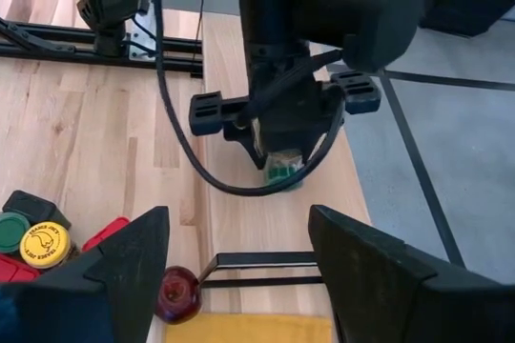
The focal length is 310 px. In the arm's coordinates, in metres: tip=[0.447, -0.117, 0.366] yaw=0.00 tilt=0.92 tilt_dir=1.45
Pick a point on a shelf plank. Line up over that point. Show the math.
Shelf plank: pixel (227, 210)
Where the gripper would land: (180, 317)
Offset right in the image: about 0.040 m
Offset up in the image: about 0.103 m
Image right, in the arm's axes = (cos(yaw), sin(yaw)) = (cos(0.00), sin(0.00)) = (1.000, 0.000)
Image up, in the arm's axes = (-sin(yaw), cos(yaw)) = (0.000, 1.000)
Move = offset right * image right + offset up * image up = 0.040 * (1.000, 0.000) + 0.103 * (0.000, 1.000) = (0.040, 0.103) m
Goal = tip + move = (0.447, -0.117) + (0.040, 0.103) = (0.487, -0.014) m
Length of the move = sqrt(0.040^2 + 0.103^2) = 0.110 m
Already lined up (within 0.02 m)? 0.110 >= 0.02, so no
